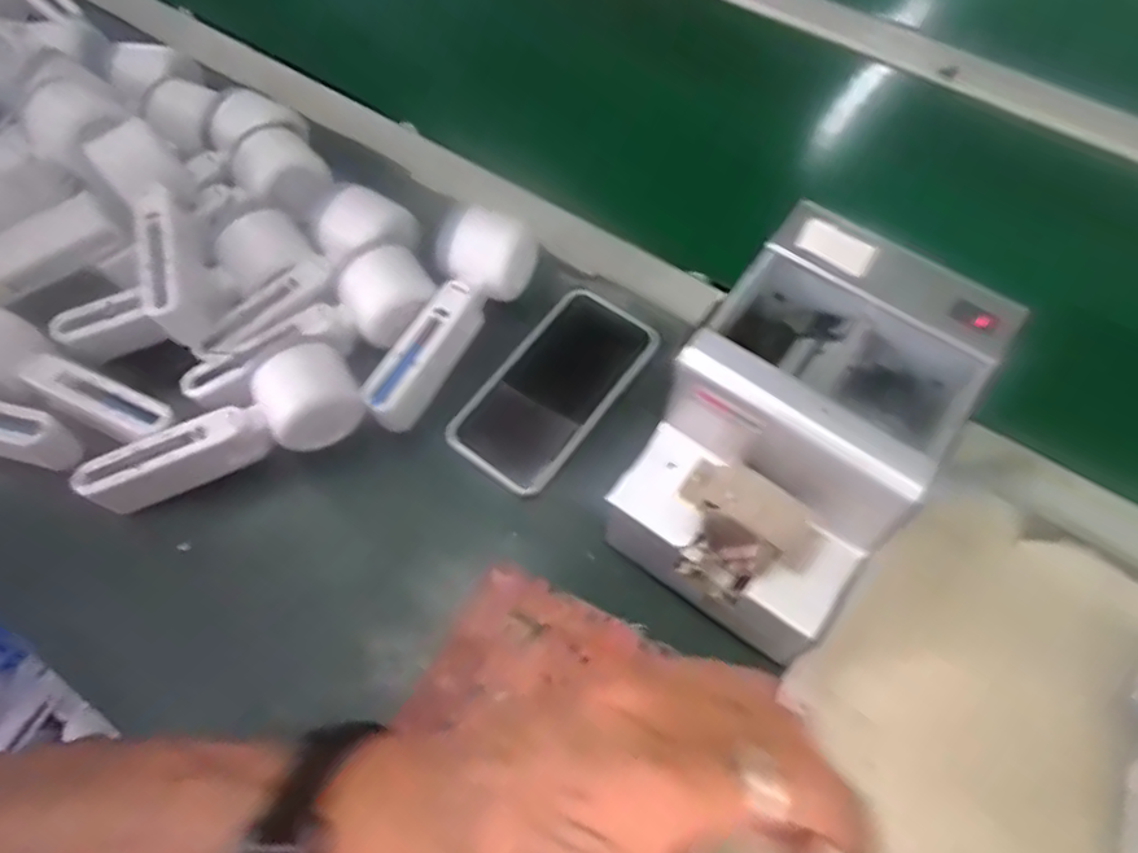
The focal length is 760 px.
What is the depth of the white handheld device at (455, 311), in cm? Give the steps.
Edges: (507, 215), (397, 432)
Physical size parallel to the image plane ~ 16.1 cm
Size in pixels = sqrt((507 - 397)**2 + (432 - 215)**2) = 243 px
Distance = focal length * physical size / size in pixels = 760 * 16.1 / 243 = 50.4 cm
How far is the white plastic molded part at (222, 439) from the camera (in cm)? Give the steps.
Edges: (95, 505), (346, 362)
Physical size parallel to the image plane ~ 17.9 cm
Size in pixels = sqrt((346 - 95)**2 + (505 - 362)**2) = 289 px
Distance = focal length * physical size / size in pixels = 760 * 17.9 / 289 = 47.1 cm
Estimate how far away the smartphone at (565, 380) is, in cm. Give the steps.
Edges: (619, 308), (484, 472)
Physical size parallel to the image plane ~ 14.2 cm
Size in pixels = sqrt((619 - 484)**2 + (472 - 308)**2) = 212 px
Distance = focal length * physical size / size in pixels = 760 * 14.2 / 212 = 50.9 cm
